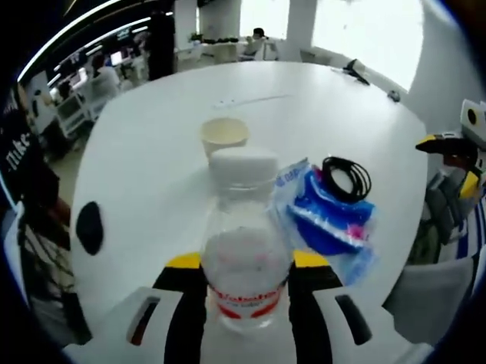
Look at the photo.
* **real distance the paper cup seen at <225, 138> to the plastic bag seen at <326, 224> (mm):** 179
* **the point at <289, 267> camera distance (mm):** 81
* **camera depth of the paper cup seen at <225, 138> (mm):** 216
